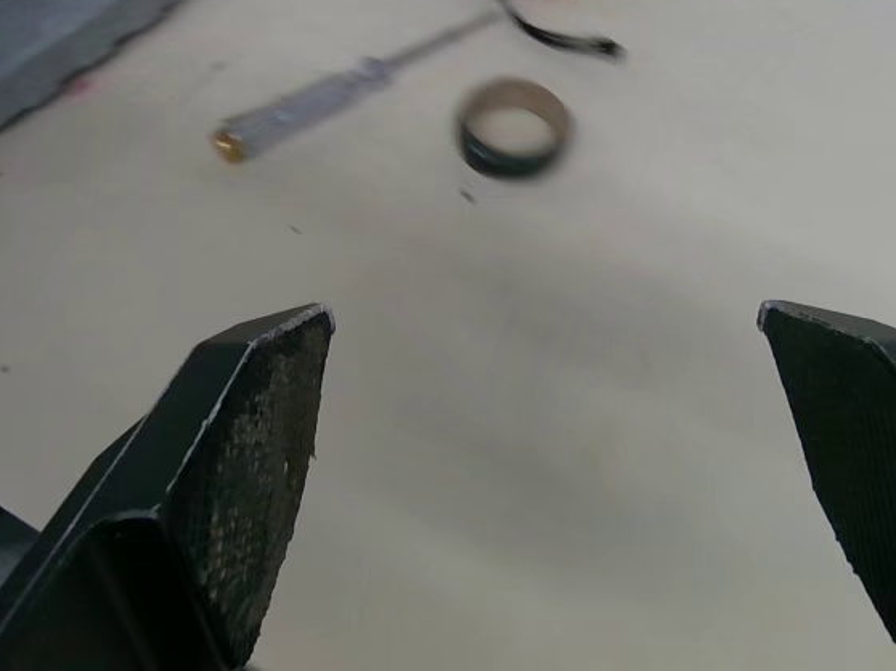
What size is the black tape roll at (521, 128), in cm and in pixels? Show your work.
Physical size ~ 4.4 cm
Edges: (458, 128), (570, 128)
Apparent size = 570 - 458 = 112 px
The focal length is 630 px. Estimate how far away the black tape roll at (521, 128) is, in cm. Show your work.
Depth = focal length * physical size / apparent size = 630 * 4.4 / 112 = 24.8 cm
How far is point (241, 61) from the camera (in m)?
0.25
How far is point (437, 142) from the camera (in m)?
0.24
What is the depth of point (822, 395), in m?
0.08
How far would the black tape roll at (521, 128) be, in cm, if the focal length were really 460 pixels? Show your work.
Depth = focal length * physical size / apparent size = 460 * 4.4 / 112 = 18.1 cm
